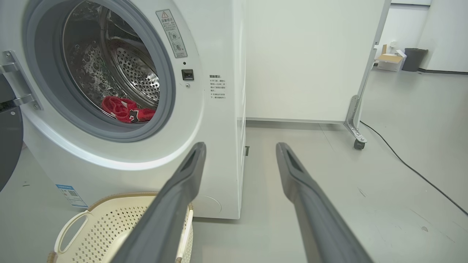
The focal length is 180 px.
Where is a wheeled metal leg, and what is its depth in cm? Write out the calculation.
Location: (361, 141)
Endpoints: (350, 103), (358, 149)
Apparent size = √((358 - 350)² + (149 - 103)²) = 47 px
Physical size ≈ 23.3 cm
Distance = focal length × physical size / apparent size = 180 × 23.3 / 47 = 89.2 cm
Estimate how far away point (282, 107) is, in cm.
94.5
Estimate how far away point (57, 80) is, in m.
0.383
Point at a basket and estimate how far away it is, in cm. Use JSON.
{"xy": [112, 216], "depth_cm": 47.2}
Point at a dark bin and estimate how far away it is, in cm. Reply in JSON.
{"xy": [415, 53], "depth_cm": 224.3}
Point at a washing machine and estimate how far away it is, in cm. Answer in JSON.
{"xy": [122, 68], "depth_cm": 65.2}
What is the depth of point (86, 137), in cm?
42.5
